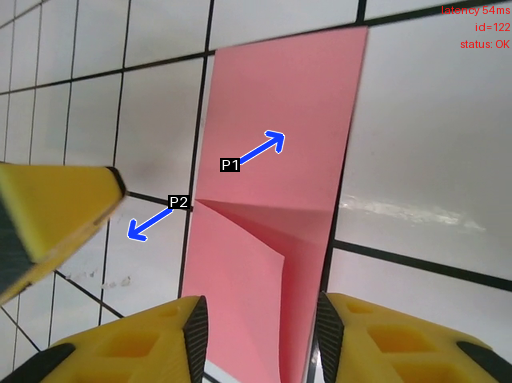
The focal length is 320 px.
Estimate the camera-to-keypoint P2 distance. The camera is 24.9 cm from keypoint P2.
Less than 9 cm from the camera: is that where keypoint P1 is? No
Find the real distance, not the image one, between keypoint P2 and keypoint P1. Estimated: 15.4 cm.
